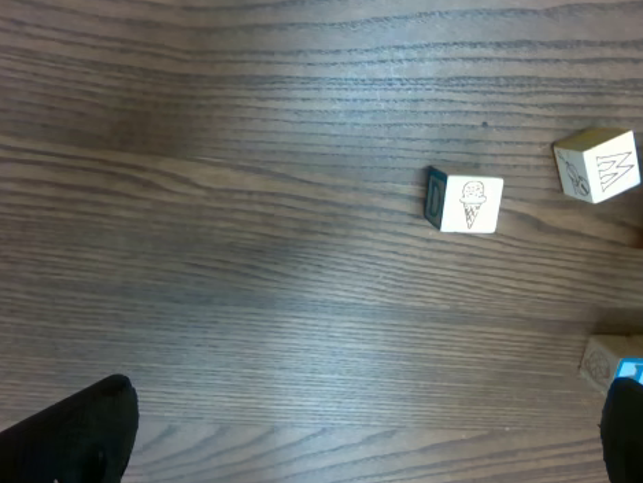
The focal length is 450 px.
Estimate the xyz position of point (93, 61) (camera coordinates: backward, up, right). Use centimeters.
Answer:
(-21.4, 8.3, -10.4)

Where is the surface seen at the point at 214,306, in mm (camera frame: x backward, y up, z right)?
(-257, -37, -59)

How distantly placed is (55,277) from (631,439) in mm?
258

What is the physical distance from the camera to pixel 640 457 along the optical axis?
0.075m

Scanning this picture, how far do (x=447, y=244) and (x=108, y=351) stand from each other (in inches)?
7.96

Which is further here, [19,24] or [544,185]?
[544,185]

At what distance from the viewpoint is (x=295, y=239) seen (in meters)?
0.249

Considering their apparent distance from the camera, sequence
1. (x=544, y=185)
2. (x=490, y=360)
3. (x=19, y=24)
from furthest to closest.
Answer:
1. (x=490, y=360)
2. (x=544, y=185)
3. (x=19, y=24)

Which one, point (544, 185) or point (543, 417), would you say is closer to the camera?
point (544, 185)

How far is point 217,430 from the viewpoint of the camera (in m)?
0.283

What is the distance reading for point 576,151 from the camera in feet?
0.727

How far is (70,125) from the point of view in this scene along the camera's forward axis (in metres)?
0.221

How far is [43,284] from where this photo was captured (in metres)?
0.245

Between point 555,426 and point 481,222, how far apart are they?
19.1 cm

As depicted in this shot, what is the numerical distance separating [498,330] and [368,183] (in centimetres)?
13.1

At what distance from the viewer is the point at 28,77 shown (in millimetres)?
214

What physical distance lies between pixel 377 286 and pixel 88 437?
195 mm

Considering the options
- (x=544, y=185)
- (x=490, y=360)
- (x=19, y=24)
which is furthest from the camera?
(x=490, y=360)

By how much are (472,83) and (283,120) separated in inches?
3.99

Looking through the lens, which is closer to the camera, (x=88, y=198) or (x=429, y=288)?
(x=88, y=198)

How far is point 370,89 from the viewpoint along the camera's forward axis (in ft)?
0.744

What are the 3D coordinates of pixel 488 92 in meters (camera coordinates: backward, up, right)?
(-0.232, 0.080, 0.090)

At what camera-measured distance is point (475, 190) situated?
0.710 feet
